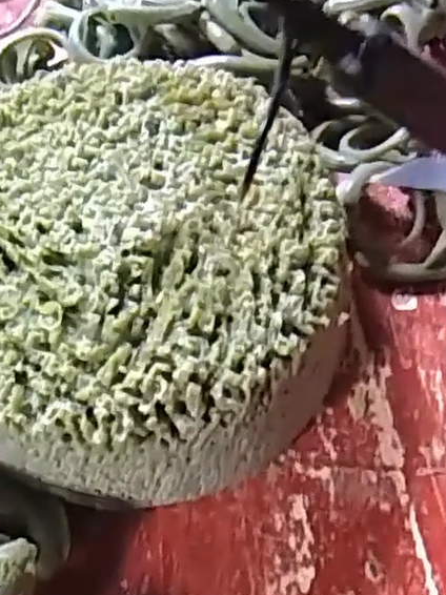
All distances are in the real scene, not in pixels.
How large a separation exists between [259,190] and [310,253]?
0.019 meters

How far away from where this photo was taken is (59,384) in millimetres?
142

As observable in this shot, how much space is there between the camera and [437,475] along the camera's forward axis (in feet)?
0.575

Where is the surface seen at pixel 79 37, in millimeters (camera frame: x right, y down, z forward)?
(-40, -73, 190)

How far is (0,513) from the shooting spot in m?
0.164

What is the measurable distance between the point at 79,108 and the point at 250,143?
1.69 inches

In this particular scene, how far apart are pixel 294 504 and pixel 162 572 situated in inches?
1.33

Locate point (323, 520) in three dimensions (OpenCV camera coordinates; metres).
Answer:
(0.023, 0.051, 0.171)

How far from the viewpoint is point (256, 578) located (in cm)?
16.6

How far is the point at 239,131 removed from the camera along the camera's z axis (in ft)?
0.553

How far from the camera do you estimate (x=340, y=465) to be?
0.579ft

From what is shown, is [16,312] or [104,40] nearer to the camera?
[16,312]

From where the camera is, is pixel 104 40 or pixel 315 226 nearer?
pixel 315 226

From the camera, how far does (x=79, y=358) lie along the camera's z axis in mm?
143

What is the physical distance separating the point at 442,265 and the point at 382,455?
5.3cm

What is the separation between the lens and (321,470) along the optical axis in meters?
0.176

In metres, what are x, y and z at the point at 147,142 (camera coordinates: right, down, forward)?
(-0.018, -0.037, 0.165)

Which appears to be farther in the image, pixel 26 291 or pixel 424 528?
pixel 424 528

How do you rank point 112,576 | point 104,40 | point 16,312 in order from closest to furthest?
point 16,312
point 112,576
point 104,40

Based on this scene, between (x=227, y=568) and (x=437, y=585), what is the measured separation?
0.046 metres

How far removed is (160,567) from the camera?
0.547 ft

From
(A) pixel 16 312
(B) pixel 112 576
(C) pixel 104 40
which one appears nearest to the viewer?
(A) pixel 16 312

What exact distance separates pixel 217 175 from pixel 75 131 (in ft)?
0.119
